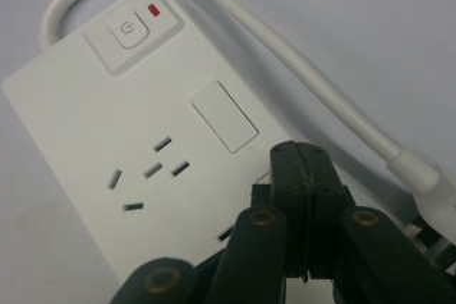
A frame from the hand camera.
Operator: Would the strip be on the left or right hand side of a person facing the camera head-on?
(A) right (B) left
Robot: A
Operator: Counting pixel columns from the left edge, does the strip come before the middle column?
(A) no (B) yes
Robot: B
